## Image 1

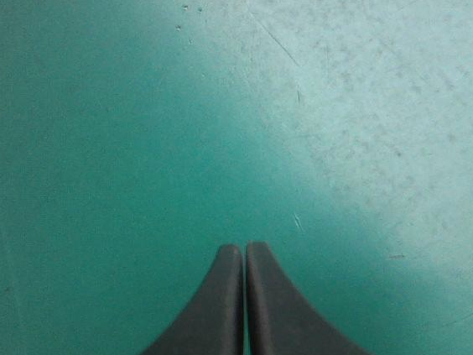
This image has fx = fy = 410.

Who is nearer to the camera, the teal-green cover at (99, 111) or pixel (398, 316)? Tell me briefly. Pixel (398, 316), it seems.
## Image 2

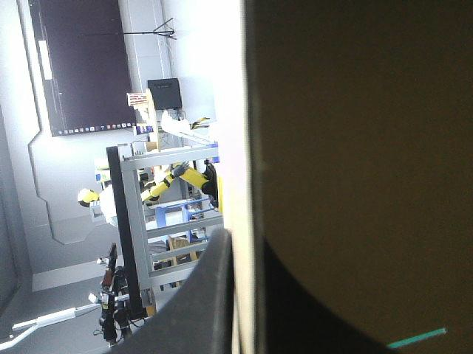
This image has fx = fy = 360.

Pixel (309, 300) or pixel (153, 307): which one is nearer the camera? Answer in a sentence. It's pixel (309, 300).
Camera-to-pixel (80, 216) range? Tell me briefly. Somewhere near 5.917 meters.
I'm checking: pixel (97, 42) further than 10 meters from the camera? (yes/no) no
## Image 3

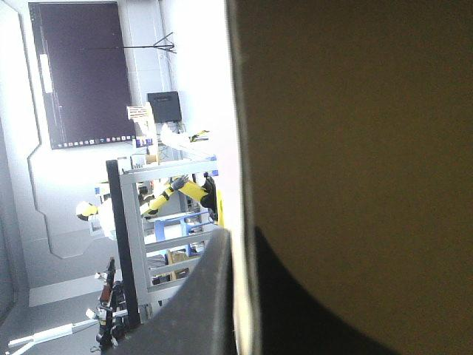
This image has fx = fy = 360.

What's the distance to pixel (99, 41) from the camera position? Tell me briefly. Depth: 5.999 meters.
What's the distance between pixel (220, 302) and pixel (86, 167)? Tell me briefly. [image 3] Roughly 6.244 meters in a straight line.
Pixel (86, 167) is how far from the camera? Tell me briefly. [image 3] Estimated at 5.864 meters.
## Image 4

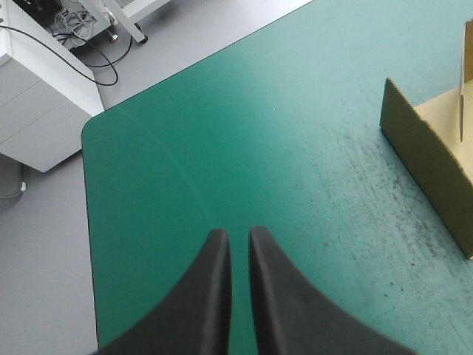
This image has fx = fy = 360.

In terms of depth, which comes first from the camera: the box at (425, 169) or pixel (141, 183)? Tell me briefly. Looks like the box at (425, 169).
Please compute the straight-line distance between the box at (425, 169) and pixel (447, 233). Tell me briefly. About 0.072 meters.
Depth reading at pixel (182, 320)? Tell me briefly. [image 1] About 0.081 meters from the camera.
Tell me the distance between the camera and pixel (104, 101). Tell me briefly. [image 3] 6.002 meters or so.
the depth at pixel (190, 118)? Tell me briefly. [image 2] Estimated at 5.726 meters.
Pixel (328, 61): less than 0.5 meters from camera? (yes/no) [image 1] yes
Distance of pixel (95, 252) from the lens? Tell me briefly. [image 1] 0.259 meters or so.
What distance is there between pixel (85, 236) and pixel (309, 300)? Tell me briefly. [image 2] Around 6.502 meters.
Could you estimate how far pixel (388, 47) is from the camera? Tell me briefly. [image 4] Close to 0.499 meters.
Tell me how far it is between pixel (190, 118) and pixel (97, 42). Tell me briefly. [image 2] 1.972 meters
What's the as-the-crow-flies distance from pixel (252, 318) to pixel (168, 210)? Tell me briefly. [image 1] Looks like 0.158 meters.
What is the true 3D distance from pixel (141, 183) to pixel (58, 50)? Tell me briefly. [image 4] Roughly 1.315 meters in a straight line.
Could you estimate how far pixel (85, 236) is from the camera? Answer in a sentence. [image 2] It's 5.982 meters away.
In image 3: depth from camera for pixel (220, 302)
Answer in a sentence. Its depth is about 0.076 meters.
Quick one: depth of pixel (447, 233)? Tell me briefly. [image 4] Somewhere near 0.389 meters.
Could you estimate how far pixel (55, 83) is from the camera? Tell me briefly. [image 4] Maybe 1.421 meters.
